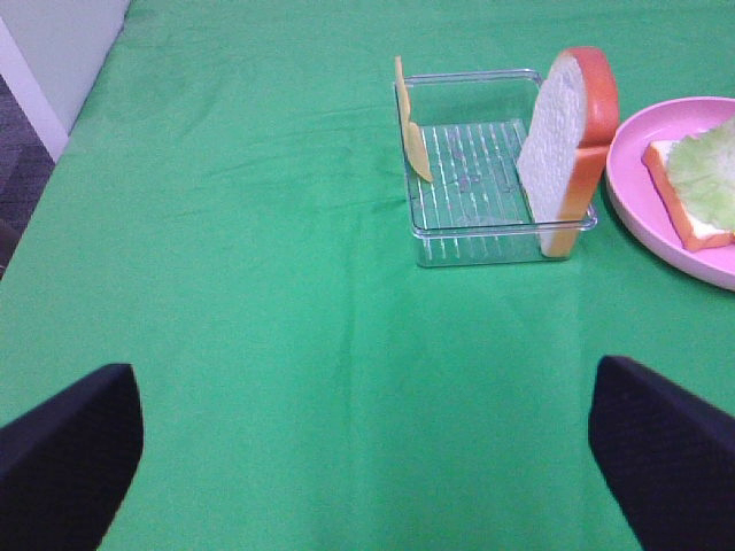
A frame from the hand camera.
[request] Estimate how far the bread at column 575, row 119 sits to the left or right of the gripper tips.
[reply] 13.9 cm right
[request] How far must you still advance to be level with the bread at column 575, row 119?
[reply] 26.9 cm
